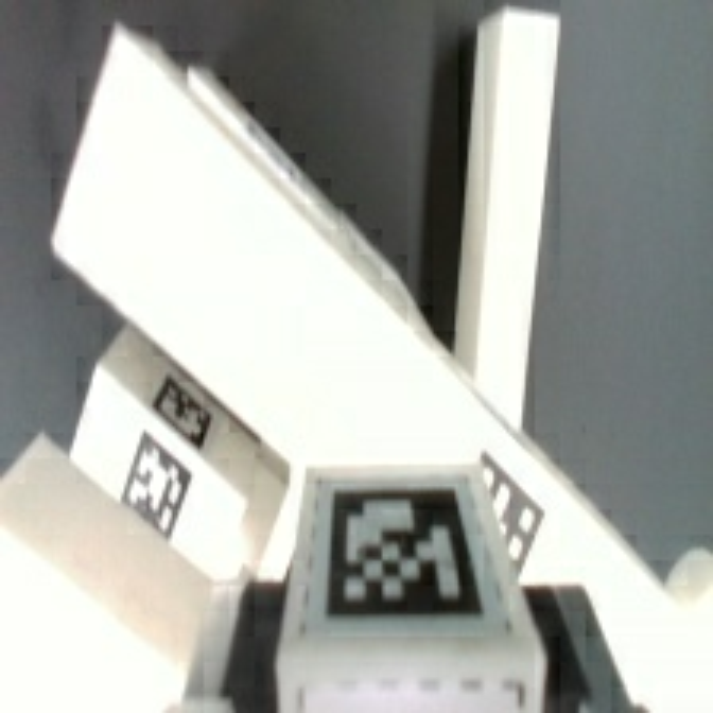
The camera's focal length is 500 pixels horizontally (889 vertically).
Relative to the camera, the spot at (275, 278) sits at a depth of 113 mm.
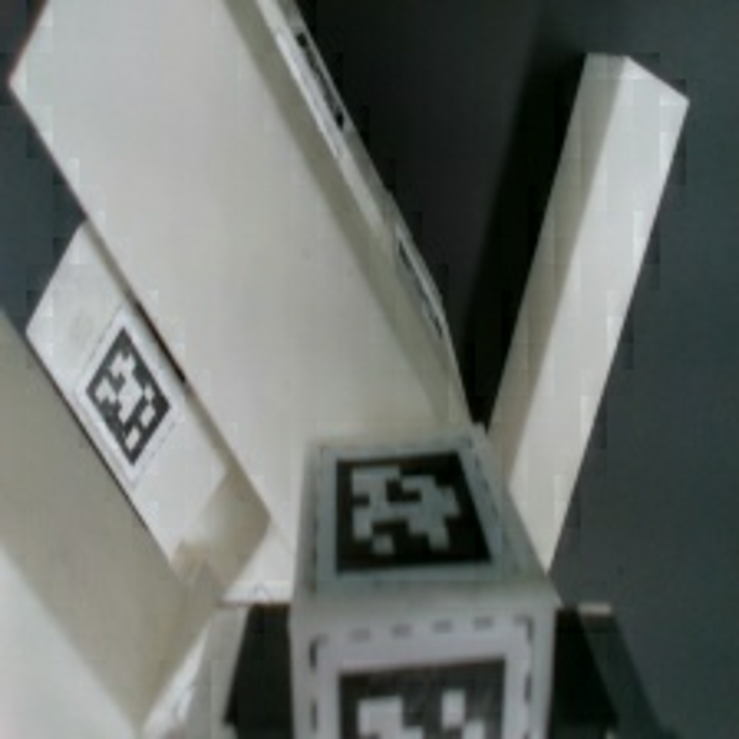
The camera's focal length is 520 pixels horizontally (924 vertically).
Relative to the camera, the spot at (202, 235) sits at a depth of 87 mm.
